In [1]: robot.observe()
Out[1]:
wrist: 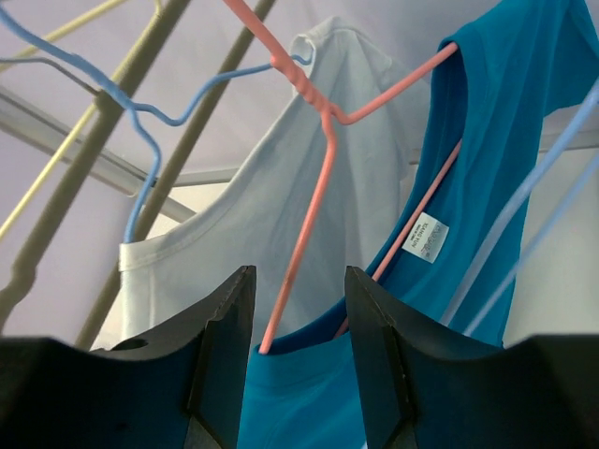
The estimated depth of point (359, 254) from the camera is 408 mm.
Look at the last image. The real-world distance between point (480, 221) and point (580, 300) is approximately 257 mm.
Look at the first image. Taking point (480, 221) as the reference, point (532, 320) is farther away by 169 mm.
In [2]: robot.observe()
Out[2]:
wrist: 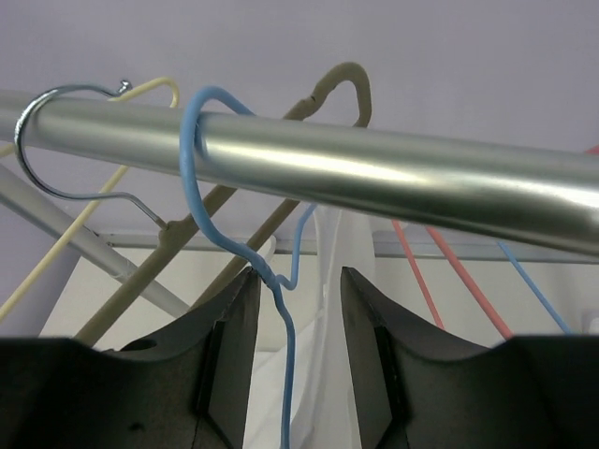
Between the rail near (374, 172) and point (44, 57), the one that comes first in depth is the rail near (374, 172).
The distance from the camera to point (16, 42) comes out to 397 mm.
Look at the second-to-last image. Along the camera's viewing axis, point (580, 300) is 398 mm out.
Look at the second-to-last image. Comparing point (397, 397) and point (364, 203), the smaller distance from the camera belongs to point (397, 397).
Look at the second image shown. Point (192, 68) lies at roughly 388 mm from the camera.
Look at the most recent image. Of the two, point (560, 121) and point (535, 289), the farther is point (535, 289).
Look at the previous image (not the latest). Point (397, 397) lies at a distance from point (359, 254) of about 340 mm.
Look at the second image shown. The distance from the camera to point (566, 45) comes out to 305 mm.
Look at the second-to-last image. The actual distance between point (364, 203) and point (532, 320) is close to 232 mm.
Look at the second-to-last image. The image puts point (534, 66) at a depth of 227 mm.
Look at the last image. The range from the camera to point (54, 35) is 381 mm.
